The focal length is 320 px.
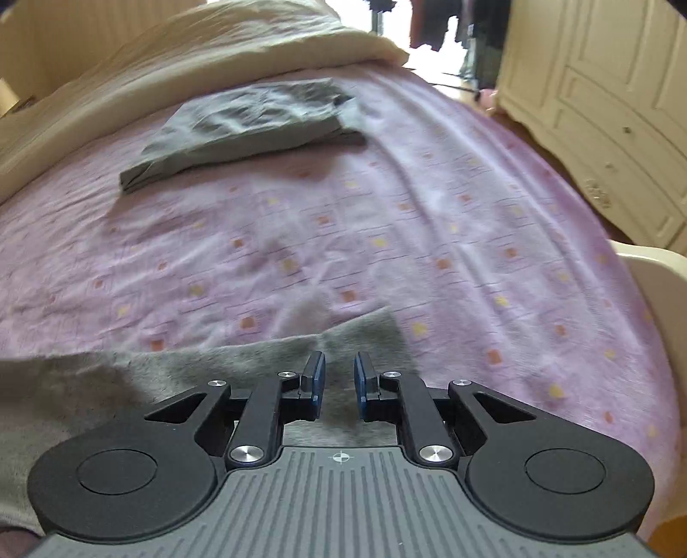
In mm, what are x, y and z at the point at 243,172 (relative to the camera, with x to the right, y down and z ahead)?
(-110, -134, 343)

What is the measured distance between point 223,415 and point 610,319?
0.304 metres

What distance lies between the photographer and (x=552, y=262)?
25.0cm

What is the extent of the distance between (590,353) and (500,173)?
22.9 cm

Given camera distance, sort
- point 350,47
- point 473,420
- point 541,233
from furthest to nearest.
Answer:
point 350,47
point 541,233
point 473,420

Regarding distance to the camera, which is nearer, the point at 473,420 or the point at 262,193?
the point at 473,420

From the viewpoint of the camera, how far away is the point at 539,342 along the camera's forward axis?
205mm

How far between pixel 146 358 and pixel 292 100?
0.394m

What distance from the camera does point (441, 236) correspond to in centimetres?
27.0

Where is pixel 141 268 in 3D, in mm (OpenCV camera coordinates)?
(-194, -20, 271)

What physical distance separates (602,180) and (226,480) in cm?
156.8

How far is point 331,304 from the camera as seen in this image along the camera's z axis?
235mm

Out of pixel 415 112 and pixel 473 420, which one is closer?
pixel 473 420

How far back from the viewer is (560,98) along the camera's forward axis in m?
1.037

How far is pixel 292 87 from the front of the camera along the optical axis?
0.433 metres

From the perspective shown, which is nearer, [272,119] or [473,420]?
[473,420]

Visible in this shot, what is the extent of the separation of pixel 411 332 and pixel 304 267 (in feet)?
0.327

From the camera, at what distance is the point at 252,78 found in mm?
546

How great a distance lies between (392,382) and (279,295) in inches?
6.39

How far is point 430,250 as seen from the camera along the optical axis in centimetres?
26.1

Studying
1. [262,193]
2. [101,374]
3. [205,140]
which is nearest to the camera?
[101,374]

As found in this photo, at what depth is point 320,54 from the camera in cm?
55.2

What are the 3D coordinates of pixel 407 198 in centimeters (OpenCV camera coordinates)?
(6.6, -8.9, 30.2)
